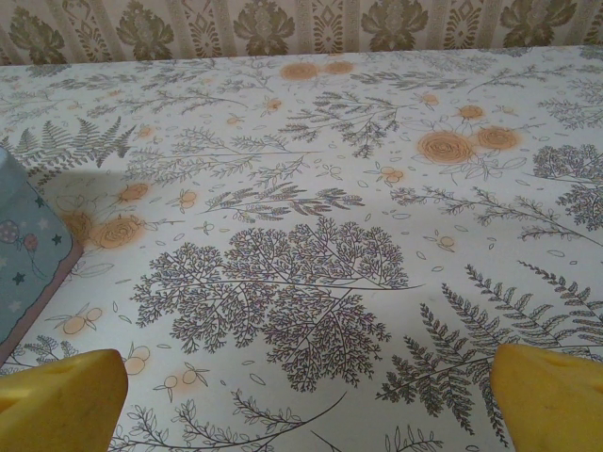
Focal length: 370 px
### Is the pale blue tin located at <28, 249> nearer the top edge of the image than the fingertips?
Yes.

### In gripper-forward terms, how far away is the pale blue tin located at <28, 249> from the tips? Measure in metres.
The gripper's remaining advance to be level with the pale blue tin located at <28, 249> is 0.103 metres.

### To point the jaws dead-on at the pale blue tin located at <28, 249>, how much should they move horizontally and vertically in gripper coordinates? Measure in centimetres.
The sideways and vertical offset from the gripper's axis to the pale blue tin located at <28, 249> is 14.8 centimetres to the left and 2.2 centimetres down.

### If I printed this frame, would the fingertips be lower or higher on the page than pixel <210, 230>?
In the frame, the fingertips appear lower than pixel <210, 230>.

